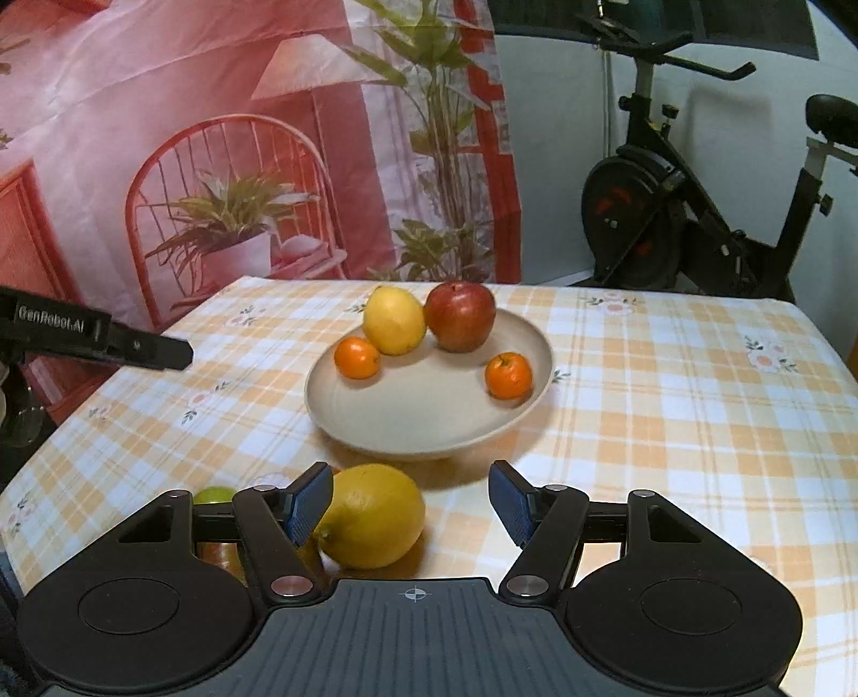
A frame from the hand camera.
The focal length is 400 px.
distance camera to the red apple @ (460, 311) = 316 mm
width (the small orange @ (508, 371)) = 35 mm
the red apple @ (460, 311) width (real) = 59 mm
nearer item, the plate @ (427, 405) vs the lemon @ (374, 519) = the lemon
